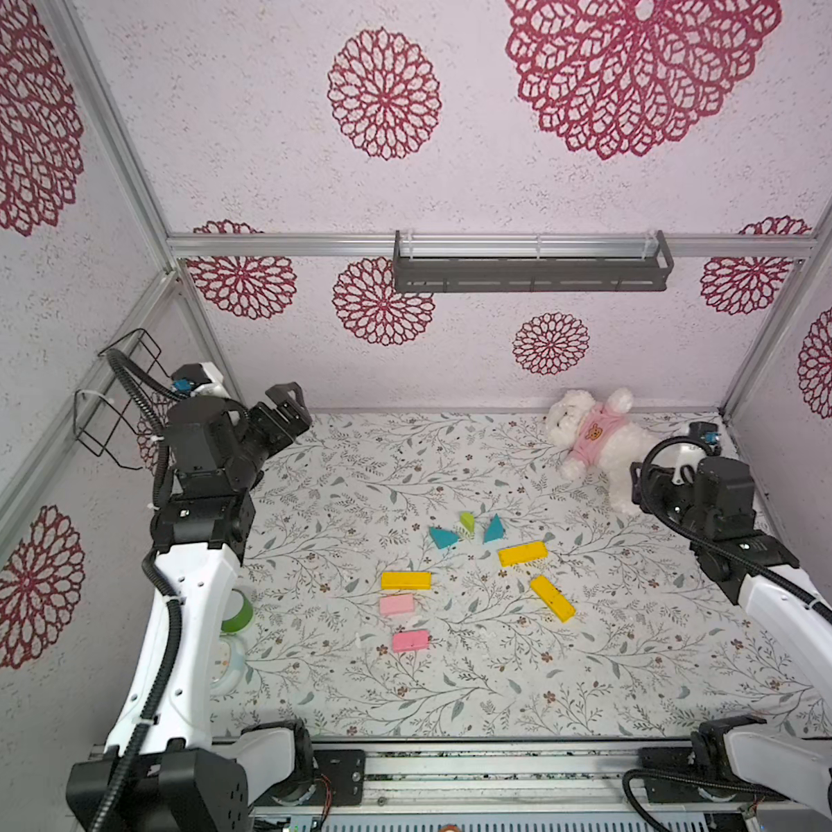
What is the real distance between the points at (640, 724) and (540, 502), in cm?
44.0
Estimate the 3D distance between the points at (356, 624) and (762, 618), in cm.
63.5
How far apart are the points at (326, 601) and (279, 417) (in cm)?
42.3
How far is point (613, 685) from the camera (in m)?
0.842
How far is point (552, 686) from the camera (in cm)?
84.6
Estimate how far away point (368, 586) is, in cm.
95.8
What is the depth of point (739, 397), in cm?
122.2
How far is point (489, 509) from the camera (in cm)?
106.7
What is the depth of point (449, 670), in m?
0.858
